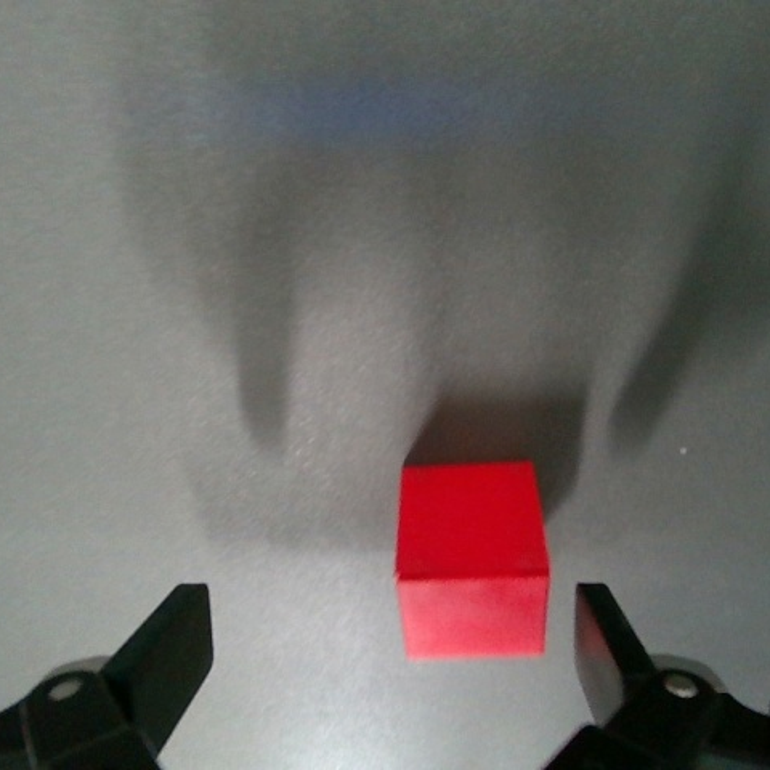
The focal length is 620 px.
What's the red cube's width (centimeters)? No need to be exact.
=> 3
